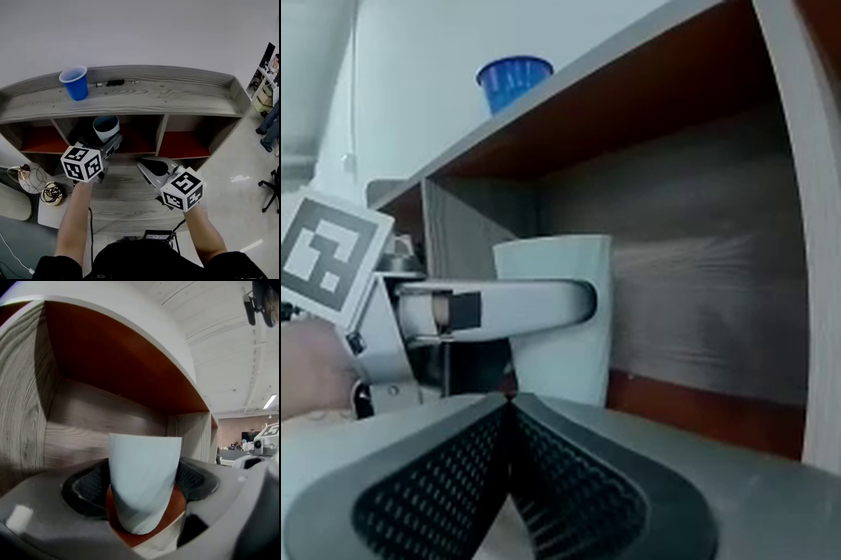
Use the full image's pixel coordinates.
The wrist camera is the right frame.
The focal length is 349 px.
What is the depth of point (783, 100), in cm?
8.8
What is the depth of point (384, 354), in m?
0.168
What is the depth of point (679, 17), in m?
0.117
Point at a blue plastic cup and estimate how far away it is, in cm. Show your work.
Pixel: (512, 82)
Edges: (483, 94), (537, 58)
Span in the image = sqrt((537 - 483)**2 + (94 - 58)**2) = 65 px
Real span ~ 5.7 cm
Depth = focal length * real span / span in the image = 349 * 5.7 / 65 = 30.6 cm
